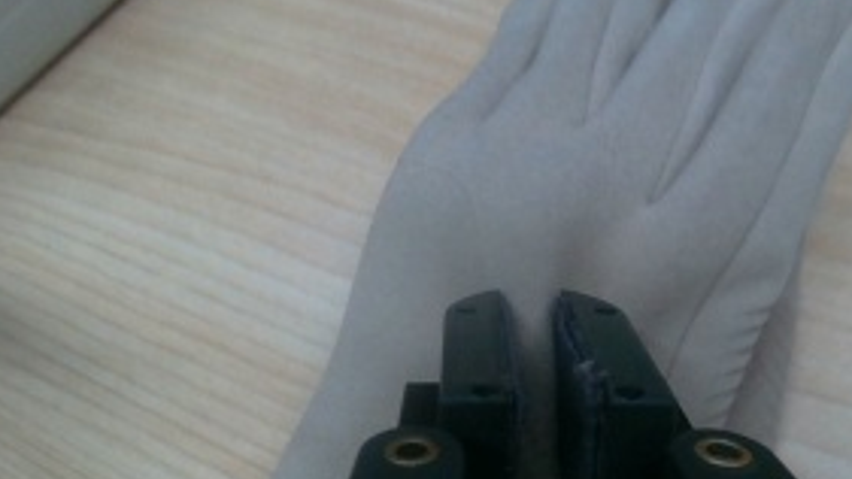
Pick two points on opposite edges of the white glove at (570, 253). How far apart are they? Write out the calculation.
Real size ~ 6.7 cm
Edges: (392, 181), (763, 331)
Size in pixels = sqrt((763 - 392)**2 + (331 - 181)**2) = 400 px
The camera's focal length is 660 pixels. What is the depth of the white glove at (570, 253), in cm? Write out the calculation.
Depth = focal length * real size / size in pixels = 660 * 6.7 / 400 = 11.1 cm
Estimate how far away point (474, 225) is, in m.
0.105
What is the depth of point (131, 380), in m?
0.160
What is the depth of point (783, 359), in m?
0.140
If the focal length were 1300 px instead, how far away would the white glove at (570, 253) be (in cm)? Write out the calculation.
Depth = focal length * real size / size in pixels = 1300 * 6.7 / 400 = 21.8 cm
